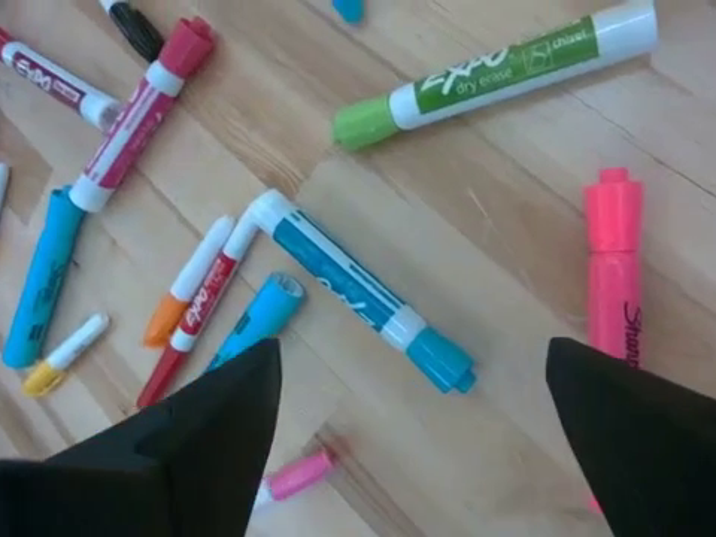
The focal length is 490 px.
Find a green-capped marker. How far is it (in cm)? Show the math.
Position in the image: (501, 75)
Edges: (488, 54), (504, 99)
Span in the image = sqrt((504 - 488)^2 + (99 - 54)^2) = 48 px
Actual span ≈ 1.7 cm
Distance = focal length * actual span / span in the image = 490 * 1.7 / 48 = 17.4 cm
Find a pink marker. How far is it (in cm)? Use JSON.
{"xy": [612, 269], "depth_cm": 16.5}
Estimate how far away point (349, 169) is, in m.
0.216
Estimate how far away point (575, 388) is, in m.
0.094
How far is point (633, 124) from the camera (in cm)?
17.1
